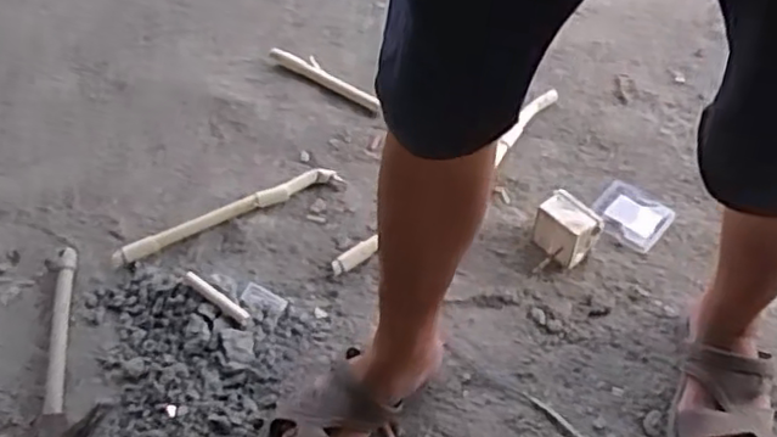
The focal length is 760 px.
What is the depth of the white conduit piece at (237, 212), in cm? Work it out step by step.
Edge pixels: (113, 259), (336, 173)
Physical span: about 35.7 cm
Span in pixels = sqrt((336 - 113)^2 + (259 - 173)^2) = 239 px
Depth = focal length * physical span / span in pixels = 760 * 35.7 / 239 = 113.5 cm
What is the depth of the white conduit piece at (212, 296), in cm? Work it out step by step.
Edge pixels: (184, 273), (249, 323)
Physical span: about 11.1 cm
Span in pixels = sqrt((249 - 184)^2 + (323 - 273)^2) = 82 px
Depth = focal length * physical span / span in pixels = 760 * 11.1 / 82 = 102.9 cm
